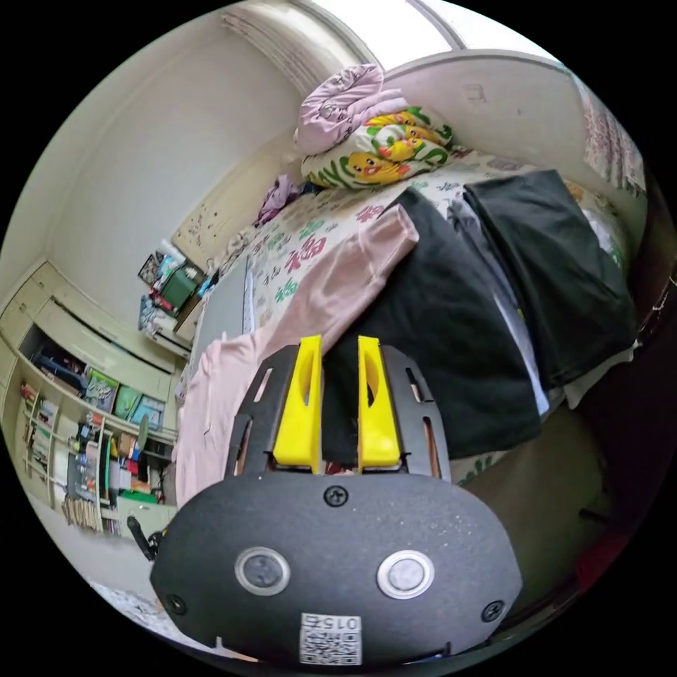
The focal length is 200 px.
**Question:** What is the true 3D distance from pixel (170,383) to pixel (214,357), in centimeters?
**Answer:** Estimated: 217.0 cm.

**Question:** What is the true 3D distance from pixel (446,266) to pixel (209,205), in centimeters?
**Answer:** Estimated: 220.6 cm.

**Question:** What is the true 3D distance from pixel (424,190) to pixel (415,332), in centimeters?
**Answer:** Estimated: 73.4 cm.

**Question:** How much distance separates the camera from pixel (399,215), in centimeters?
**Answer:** Looks like 23.7 cm.

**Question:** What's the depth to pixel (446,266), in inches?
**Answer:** Maybe 7.7 in.

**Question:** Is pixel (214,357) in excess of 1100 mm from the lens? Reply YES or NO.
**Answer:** NO.

